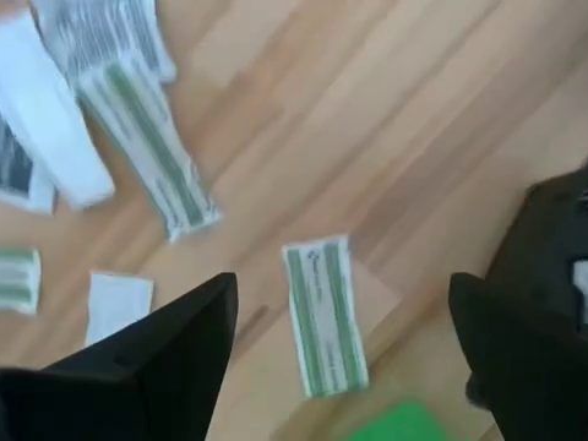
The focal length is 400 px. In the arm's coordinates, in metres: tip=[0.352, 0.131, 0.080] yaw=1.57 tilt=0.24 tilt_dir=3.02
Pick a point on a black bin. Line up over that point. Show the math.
Black bin: pixel (586, 265)
Going straight down, the gripper lands at: (327, 241)
Error right in the picture ~ 0.135 m
Error up in the picture ~ -0.012 m
Picture right, in the arm's axes = (cos(yaw), sin(yaw)) = (cos(1.57), sin(1.57)) = (0.001, 1.000)
Picture up, in the arm's axes = (-sin(yaw), cos(yaw)) = (-1.000, 0.001)
Move = error right * picture right + error up * picture up = 0.135 * (0.001, 1.000) + (-0.012) * (-1.000, 0.001) = (0.012, 0.135) m
Goal = tip + move = (0.352, 0.131) + (0.012, 0.135) = (0.364, 0.266) m
Length of the move = sqrt(0.012**2 + 0.135**2) = 0.136 m
Lined up before moving (within 0.02 m)? 0.136 >= 0.02, so no
